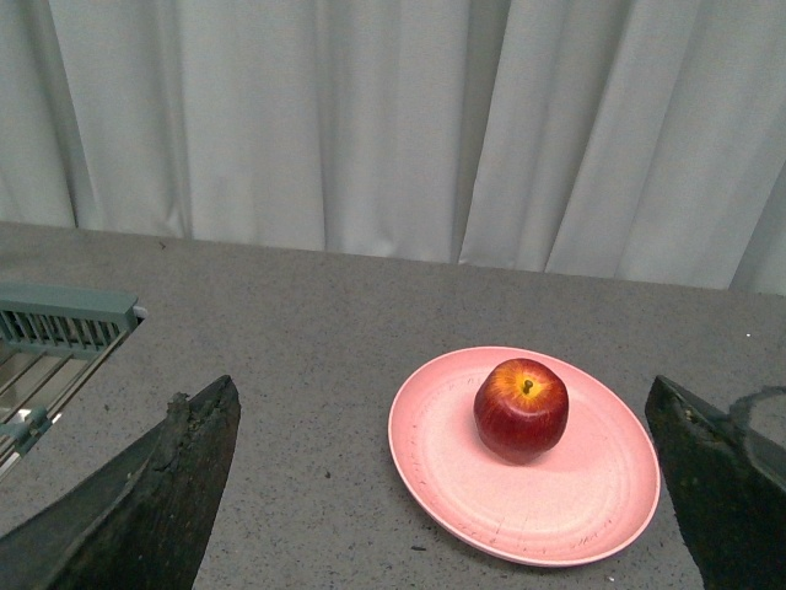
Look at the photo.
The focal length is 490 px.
Prompt: If the goal is to get the apple nearer the photo's vertical midline, should I tap its left or right side?
Response: right

Prompt: If the apple were shoved to the left across the picture, would it head toward the edge or the middle?
Response: the middle

Prompt: Which of the image's two halves, right or left, should you print if you want the part of the plate near <571, 507> in the print?
Response: right

